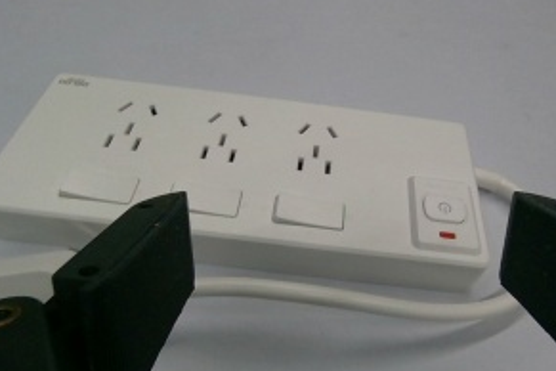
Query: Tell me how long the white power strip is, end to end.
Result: 212 millimeters
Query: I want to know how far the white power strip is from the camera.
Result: 183 millimeters
